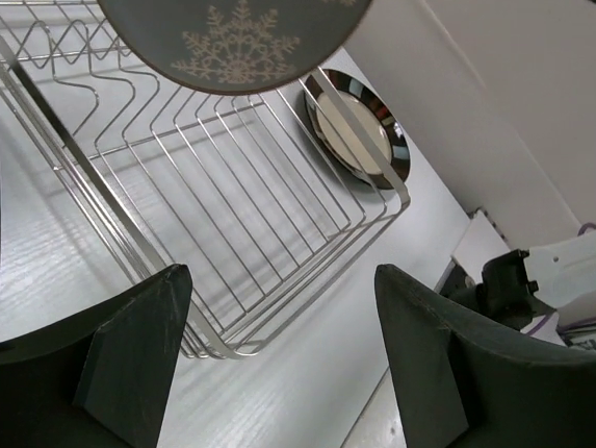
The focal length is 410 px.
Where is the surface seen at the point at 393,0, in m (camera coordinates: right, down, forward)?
(0.177, -0.412, 0.748)

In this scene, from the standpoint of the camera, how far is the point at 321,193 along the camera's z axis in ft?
1.829

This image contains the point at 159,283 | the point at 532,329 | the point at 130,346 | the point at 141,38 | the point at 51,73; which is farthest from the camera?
the point at 532,329

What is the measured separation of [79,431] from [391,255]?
0.546 meters

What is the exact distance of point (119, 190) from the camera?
38.4cm

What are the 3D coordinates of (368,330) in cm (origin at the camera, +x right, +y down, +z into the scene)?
(8.7, 13.1, 49.9)

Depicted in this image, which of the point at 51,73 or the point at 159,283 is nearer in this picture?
the point at 159,283

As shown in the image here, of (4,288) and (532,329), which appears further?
(532,329)

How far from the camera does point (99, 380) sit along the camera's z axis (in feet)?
0.267

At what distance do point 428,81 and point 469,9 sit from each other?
135 mm

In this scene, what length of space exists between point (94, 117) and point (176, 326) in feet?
1.130

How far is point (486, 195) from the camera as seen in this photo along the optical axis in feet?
2.667

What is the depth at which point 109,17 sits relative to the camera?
0.277 meters

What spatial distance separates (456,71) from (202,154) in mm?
527

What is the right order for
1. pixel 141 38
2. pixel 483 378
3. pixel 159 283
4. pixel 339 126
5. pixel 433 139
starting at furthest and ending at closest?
pixel 433 139
pixel 339 126
pixel 141 38
pixel 159 283
pixel 483 378

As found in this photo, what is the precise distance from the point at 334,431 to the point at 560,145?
61.8 cm

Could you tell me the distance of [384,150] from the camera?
68.0 centimetres

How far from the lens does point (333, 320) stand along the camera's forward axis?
0.472 metres

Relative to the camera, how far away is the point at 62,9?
1.430ft

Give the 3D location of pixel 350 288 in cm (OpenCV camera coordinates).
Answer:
(6.5, 8.1, 51.2)

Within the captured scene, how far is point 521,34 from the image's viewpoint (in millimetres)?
664

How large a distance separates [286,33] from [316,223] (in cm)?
29.1

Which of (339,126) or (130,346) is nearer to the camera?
(130,346)
